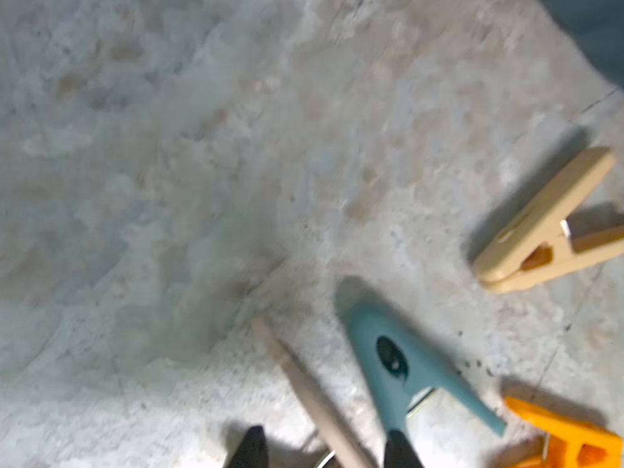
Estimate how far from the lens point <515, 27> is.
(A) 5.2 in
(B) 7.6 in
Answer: A
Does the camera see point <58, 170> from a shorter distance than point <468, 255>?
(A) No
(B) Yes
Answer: B
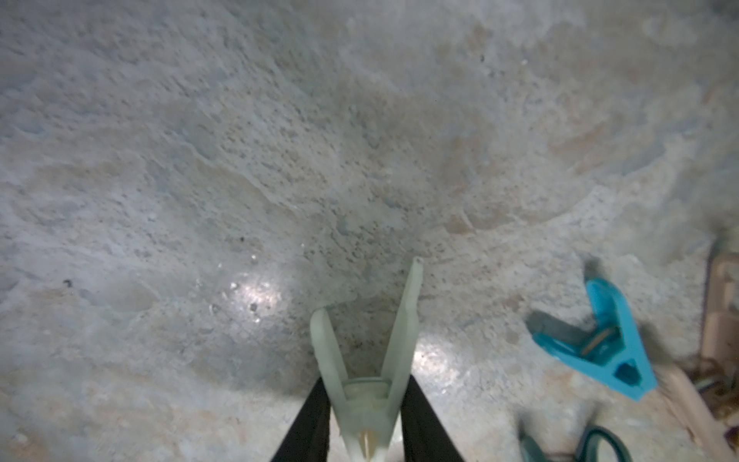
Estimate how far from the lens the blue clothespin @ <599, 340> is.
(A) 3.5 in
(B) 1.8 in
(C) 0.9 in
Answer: A
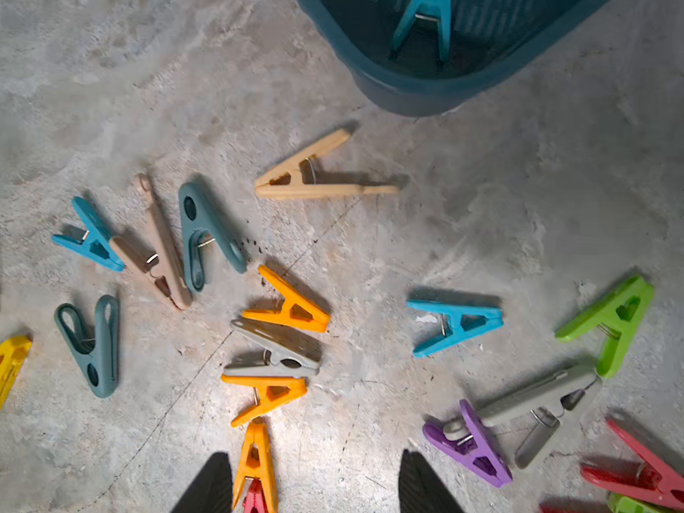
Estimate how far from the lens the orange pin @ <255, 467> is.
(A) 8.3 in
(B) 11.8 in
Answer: A
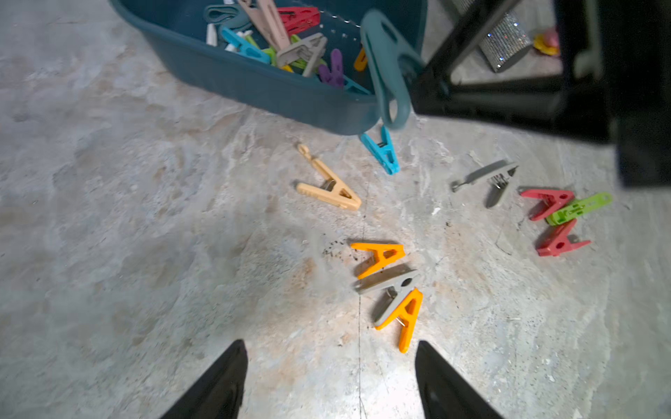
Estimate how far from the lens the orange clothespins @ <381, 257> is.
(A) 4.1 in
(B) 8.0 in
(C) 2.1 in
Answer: B
